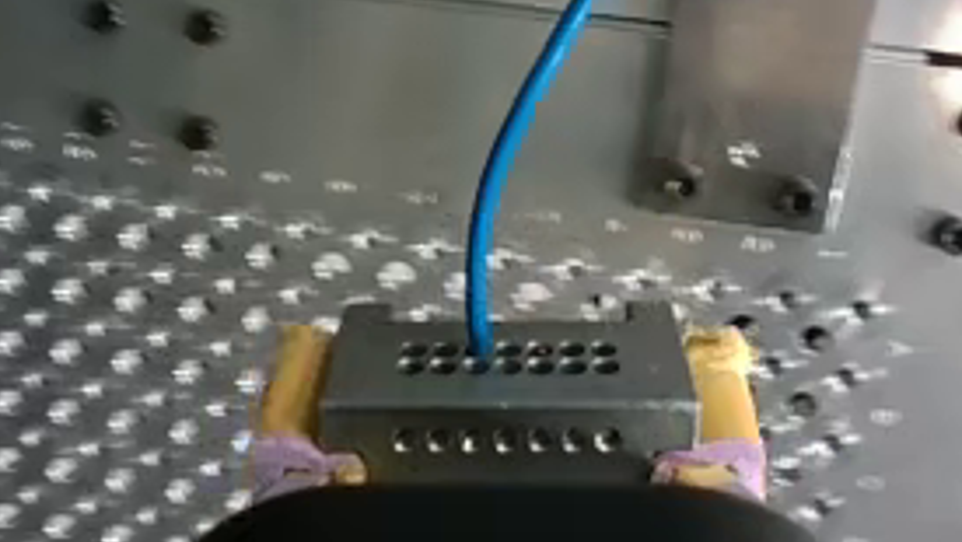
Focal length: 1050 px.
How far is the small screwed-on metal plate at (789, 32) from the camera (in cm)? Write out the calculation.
Real size ~ 4.8 cm
Endpoints: (677, 11), (862, 46)
Apparent size = sqrt((862 - 677)**2 + (46 - 11)**2) = 188 px
Depth = focal length * real size / apparent size = 1050 * 4.8 / 188 = 26.8 cm
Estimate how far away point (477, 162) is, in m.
0.297
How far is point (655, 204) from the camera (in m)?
0.290
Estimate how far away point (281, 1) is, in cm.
29.6
